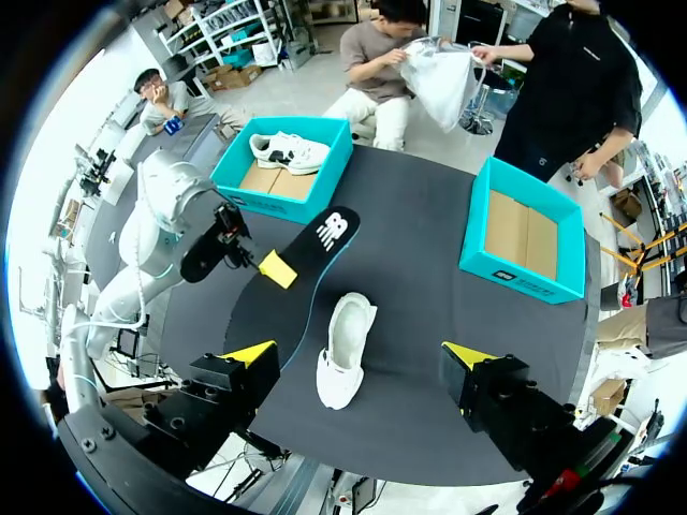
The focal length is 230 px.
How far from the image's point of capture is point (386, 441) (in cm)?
46.3

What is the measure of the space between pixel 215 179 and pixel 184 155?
64.0cm

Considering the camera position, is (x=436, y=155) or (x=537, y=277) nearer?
(x=537, y=277)

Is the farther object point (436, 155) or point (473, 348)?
point (436, 155)

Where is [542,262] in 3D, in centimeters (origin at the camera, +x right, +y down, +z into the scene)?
(57.1, -0.6, 53.9)

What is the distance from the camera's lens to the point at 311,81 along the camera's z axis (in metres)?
1.993

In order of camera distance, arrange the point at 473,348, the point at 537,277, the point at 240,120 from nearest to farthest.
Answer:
1. the point at 537,277
2. the point at 473,348
3. the point at 240,120

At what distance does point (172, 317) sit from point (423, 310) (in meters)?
0.854

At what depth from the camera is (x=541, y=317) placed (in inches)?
19.82

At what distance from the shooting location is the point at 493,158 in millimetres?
488

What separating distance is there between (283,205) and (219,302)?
36.6 centimetres

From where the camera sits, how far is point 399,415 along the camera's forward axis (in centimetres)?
48.1

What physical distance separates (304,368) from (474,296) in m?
0.487

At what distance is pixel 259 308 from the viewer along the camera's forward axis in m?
0.230

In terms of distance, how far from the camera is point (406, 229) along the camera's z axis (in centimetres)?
60.1

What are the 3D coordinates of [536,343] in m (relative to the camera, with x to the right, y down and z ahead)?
(0.520, 0.237, 0.488)

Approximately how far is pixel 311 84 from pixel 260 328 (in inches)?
111.22

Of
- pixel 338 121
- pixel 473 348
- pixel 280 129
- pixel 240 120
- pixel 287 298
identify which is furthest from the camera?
pixel 240 120

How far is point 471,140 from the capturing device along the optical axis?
1612 mm

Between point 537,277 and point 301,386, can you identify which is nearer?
point 537,277

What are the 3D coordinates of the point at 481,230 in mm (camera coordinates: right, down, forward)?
(271, -76, 451)

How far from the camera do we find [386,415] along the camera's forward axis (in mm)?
484

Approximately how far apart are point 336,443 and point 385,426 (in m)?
0.147
